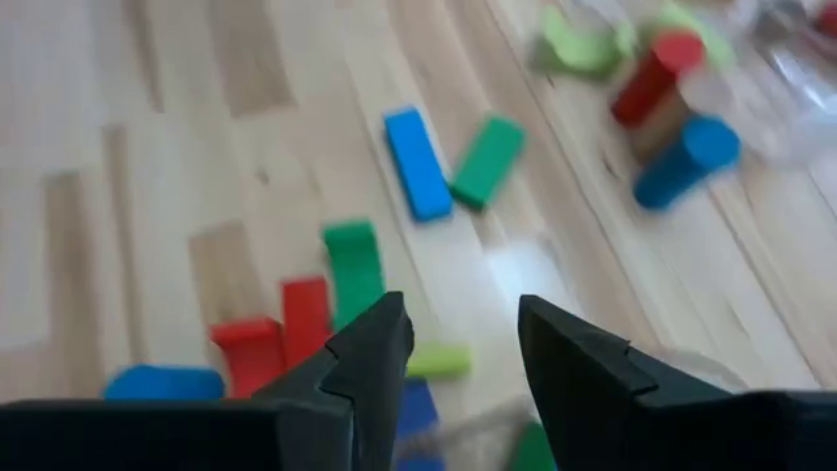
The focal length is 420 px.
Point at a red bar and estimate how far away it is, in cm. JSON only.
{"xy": [306, 315], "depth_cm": 23.9}
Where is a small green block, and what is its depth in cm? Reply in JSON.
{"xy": [532, 444], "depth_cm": 22.5}
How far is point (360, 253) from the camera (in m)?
0.249
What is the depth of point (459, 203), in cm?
27.6
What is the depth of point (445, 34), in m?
0.319
